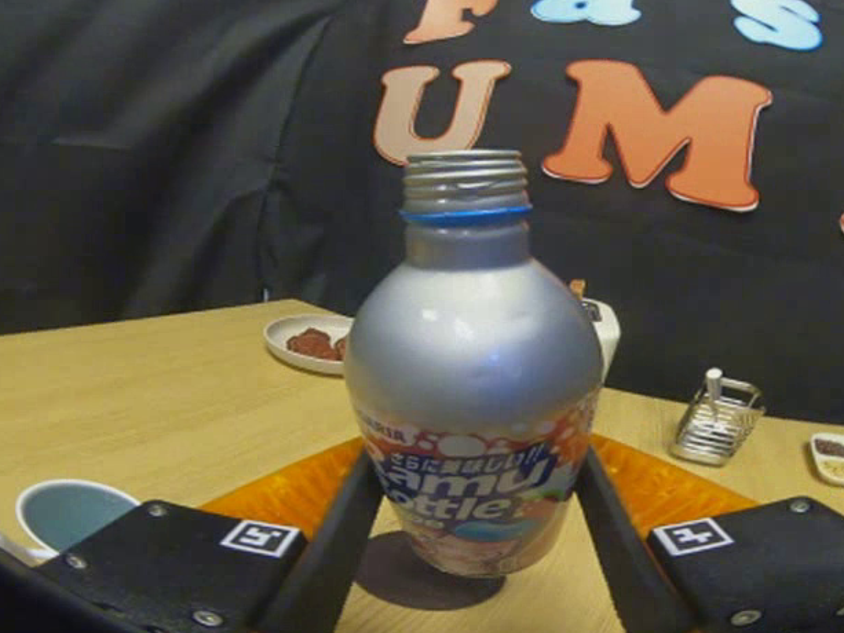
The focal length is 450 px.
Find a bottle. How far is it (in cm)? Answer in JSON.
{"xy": [472, 377], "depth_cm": 9.3}
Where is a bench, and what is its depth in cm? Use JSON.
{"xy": [125, 391], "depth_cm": 36.3}
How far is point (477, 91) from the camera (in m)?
0.81
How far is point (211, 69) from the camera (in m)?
0.75
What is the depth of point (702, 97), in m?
0.62
